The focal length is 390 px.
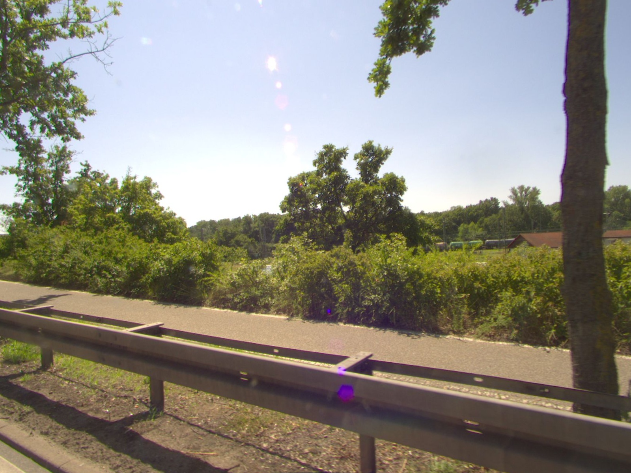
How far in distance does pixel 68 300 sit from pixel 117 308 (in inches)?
87.6

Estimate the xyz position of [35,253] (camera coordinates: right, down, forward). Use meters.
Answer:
(-10.33, 0.60, 14.15)

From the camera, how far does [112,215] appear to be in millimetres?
14960

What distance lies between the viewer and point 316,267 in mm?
6843

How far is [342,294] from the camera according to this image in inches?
255

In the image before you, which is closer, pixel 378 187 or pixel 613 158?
pixel 613 158

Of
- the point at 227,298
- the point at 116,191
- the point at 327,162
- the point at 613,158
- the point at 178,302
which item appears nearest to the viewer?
the point at 613,158

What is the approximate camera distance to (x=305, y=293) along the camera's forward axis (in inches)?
286

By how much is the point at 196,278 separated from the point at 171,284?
68cm

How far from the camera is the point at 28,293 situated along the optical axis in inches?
413

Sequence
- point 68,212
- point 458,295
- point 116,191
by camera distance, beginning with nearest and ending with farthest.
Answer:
point 458,295 < point 116,191 < point 68,212

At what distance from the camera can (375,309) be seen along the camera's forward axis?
6.06 metres

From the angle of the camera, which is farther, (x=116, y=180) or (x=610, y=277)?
(x=116, y=180)

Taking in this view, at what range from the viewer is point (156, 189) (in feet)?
58.5

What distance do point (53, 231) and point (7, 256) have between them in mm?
2009

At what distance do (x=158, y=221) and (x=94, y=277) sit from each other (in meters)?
5.34

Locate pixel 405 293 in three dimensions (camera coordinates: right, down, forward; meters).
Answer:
(1.44, 0.87, 6.18)

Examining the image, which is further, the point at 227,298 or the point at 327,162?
the point at 327,162

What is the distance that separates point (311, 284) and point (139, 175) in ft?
42.5

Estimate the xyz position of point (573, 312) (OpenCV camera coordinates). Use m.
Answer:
(3.38, 0.97, 5.11)

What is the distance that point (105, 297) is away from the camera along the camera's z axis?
30.9 feet

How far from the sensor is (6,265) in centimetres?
1488

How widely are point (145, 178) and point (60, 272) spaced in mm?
6996
